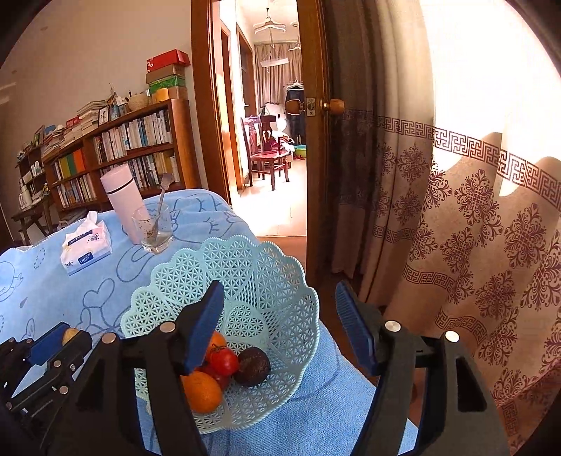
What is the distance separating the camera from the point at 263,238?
1803 millimetres

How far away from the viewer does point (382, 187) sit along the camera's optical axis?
0.701m

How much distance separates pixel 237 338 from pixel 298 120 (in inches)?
181.11

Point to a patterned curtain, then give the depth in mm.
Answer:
(456, 245), 445 mm

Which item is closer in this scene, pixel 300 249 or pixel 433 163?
pixel 433 163

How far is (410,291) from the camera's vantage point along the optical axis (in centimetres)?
57.0

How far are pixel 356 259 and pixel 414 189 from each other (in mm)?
542

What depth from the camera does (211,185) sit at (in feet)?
4.661

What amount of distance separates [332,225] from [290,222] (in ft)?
3.061

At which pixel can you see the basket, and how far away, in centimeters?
(267, 280), 23.8 centimeters

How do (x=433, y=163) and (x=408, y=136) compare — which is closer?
(x=433, y=163)

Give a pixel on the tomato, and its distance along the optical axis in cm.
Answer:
(224, 361), 15.5 cm

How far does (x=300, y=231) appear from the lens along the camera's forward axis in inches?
73.53

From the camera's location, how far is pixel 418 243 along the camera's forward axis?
0.506 m

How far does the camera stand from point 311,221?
743 millimetres

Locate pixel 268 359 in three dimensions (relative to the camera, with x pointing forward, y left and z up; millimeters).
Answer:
(164, 8, -113)

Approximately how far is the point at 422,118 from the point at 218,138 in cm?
115.7

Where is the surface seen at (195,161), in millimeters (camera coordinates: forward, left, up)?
(1297, 543, 449)

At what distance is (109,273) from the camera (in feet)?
0.980
